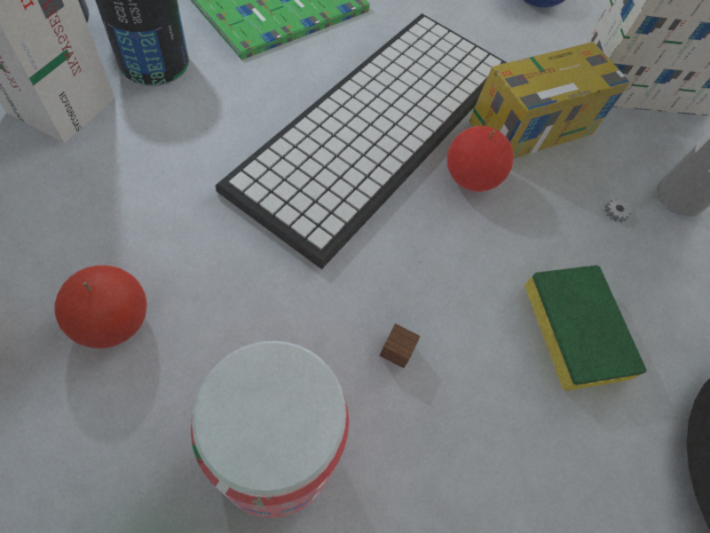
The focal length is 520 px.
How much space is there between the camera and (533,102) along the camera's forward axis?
1.641ft

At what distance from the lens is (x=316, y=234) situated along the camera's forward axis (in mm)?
472

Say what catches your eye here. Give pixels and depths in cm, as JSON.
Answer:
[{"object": "sponge", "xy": [583, 328], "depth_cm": 44.9}, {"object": "jar", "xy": [270, 427], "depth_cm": 27.0}, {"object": "box", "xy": [549, 97], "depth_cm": 50.6}, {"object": "cube", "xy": [399, 346], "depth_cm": 42.3}]

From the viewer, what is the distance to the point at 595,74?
53.1cm

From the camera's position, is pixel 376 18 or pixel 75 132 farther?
pixel 376 18

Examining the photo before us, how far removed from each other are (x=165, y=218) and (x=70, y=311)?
0.14 metres

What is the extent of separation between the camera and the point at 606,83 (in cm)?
52.6

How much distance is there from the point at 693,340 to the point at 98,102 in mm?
619

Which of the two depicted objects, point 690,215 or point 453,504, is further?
point 690,215

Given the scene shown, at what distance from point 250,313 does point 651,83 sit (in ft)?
1.69

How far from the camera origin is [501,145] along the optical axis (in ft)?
1.62

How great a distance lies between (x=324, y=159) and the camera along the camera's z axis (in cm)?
51.4

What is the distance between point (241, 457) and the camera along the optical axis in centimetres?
26.2

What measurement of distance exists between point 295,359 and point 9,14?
35.1cm

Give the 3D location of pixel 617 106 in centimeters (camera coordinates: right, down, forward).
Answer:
(31.3, -19.1, 62.3)

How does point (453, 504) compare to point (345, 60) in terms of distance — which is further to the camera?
point (345, 60)

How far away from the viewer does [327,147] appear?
0.52 metres

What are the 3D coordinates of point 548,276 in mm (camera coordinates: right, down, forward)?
(174, 9, 470)
